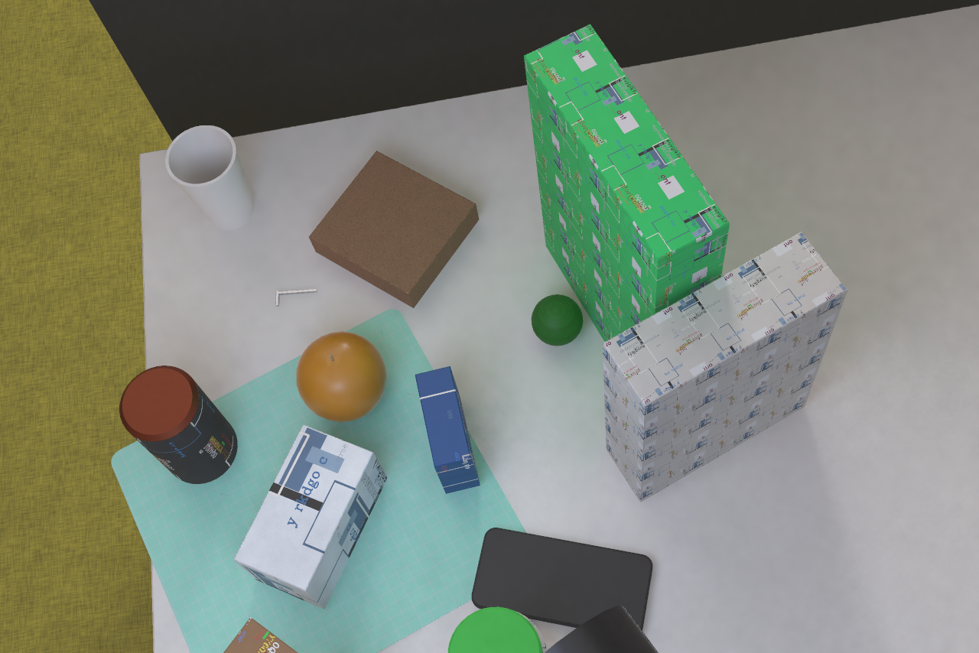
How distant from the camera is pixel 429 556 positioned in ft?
3.480

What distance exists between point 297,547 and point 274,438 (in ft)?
0.480

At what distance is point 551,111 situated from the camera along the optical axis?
0.909 metres

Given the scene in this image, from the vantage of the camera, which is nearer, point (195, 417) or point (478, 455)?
point (195, 417)

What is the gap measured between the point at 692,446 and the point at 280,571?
344mm

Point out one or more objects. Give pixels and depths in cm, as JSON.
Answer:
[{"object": "phone", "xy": [559, 578], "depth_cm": 103.4}, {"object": "can", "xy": [178, 424], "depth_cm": 100.0}]

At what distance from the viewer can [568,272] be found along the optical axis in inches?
44.57

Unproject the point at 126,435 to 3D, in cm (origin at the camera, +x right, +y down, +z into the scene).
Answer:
(-53.2, 16.0, 183.0)

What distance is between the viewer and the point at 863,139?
1190 millimetres

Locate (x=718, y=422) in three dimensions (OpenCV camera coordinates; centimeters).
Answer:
(18.1, 7.6, 98.4)

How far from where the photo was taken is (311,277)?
1185 mm

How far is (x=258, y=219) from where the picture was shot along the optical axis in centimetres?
121.8

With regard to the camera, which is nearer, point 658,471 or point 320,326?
point 658,471

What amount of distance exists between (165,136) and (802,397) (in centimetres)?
132.4

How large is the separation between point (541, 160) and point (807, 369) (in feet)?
0.892

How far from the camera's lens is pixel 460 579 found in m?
1.050

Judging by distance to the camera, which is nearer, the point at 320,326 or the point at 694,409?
the point at 694,409

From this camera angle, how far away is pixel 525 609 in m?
1.026
